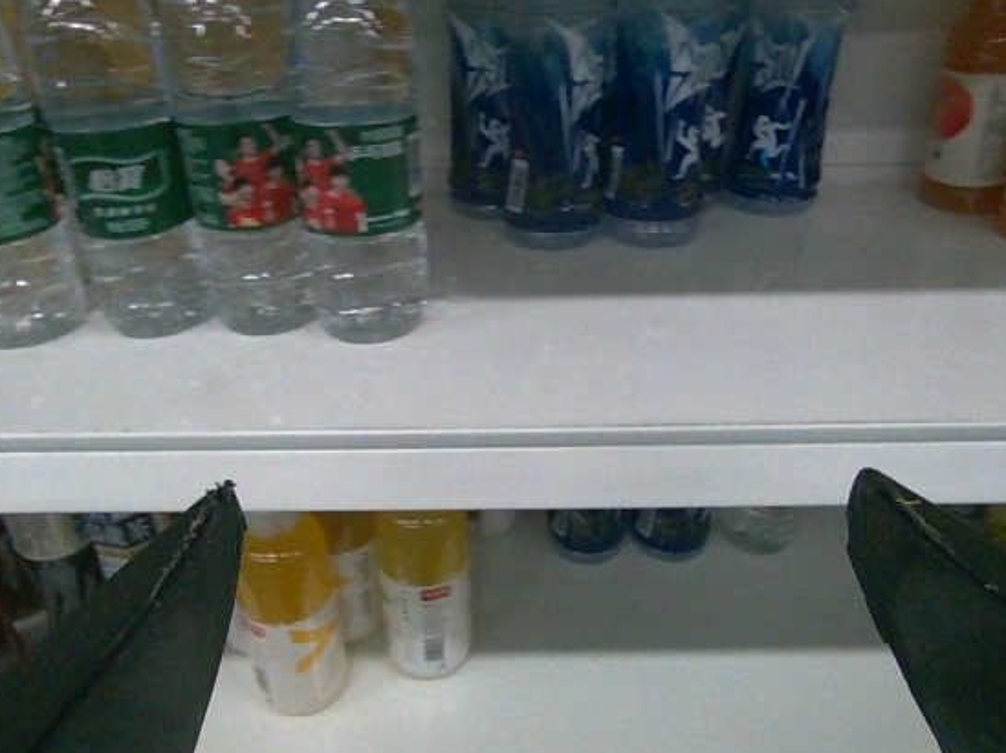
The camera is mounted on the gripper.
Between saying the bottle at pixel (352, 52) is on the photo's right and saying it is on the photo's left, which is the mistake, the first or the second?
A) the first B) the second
A
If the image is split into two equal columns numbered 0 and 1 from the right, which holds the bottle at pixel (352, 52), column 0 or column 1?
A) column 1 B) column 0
A
